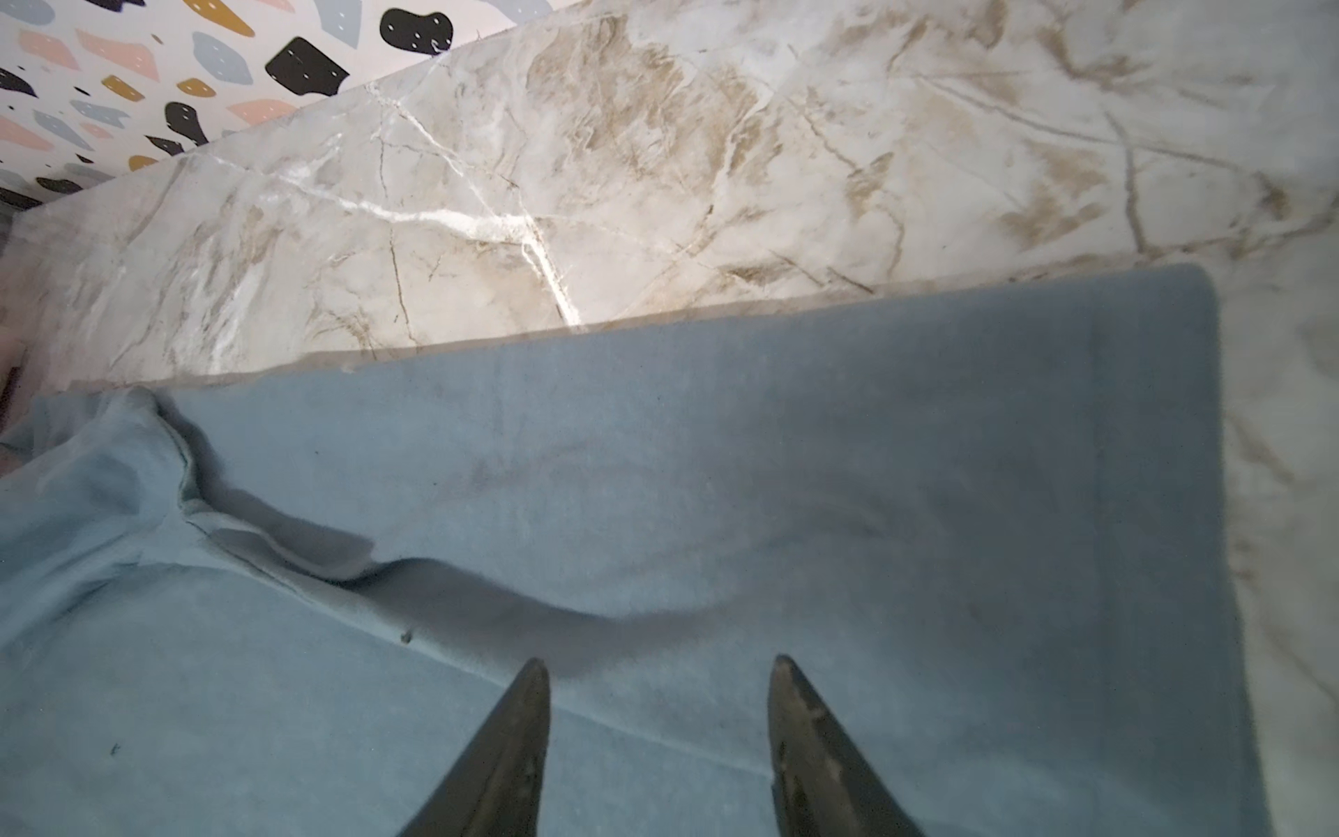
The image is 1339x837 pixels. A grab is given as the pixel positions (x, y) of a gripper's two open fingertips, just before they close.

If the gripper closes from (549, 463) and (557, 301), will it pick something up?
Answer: Yes

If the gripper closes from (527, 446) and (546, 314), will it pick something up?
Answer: Yes

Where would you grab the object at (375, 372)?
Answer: [[501, 301], [554, 478]]

